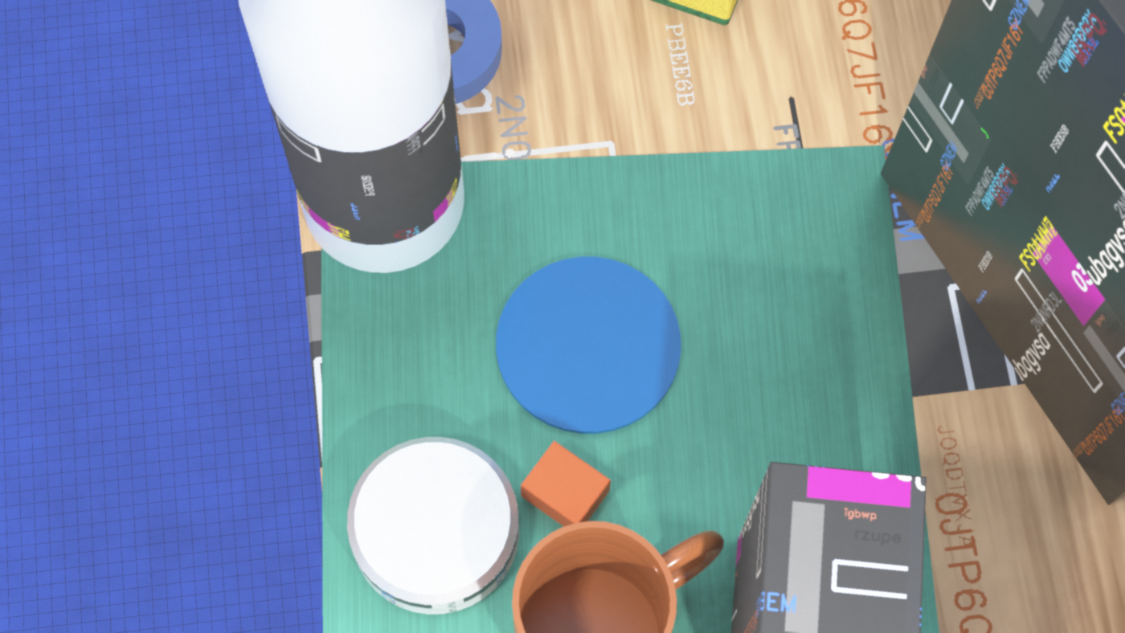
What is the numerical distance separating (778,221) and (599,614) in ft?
0.780

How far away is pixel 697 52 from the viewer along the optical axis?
1.064 metres

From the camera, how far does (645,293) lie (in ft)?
3.313

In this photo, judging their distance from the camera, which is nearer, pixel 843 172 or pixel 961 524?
pixel 961 524

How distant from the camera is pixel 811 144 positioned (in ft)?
3.429

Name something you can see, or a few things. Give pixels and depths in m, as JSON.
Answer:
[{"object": "can", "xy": [433, 524], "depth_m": 0.935}, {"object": "block", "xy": [565, 486], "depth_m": 0.954}]

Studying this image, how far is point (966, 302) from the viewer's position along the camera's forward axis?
3.329ft

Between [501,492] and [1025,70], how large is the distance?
12.78 inches

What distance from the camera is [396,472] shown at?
94.4 centimetres

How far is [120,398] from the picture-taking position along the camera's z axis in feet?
6.202

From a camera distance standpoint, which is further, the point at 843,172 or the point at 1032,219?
the point at 843,172

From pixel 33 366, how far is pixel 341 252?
99.4cm

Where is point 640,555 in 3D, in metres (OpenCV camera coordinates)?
(0.037, 0.113, 0.892)

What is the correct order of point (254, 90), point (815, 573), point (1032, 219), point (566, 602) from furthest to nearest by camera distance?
point (254, 90)
point (566, 602)
point (1032, 219)
point (815, 573)

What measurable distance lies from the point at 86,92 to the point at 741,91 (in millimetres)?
1130

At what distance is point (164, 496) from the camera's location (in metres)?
1.857

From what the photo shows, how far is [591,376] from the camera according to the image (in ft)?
3.261

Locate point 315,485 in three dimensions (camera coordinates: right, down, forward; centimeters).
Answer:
(-24.3, 16.6, 186.2)
